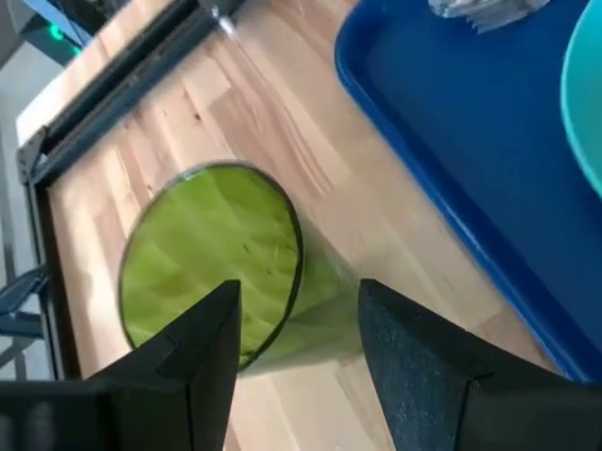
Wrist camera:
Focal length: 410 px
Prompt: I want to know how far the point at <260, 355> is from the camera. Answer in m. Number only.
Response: 0.147

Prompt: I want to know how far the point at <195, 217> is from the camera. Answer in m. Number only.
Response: 0.181

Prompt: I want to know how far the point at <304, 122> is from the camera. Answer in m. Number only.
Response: 0.360

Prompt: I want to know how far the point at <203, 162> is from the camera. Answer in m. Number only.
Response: 0.397

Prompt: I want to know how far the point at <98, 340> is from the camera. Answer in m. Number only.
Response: 0.385

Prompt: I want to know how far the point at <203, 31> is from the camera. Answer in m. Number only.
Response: 0.452

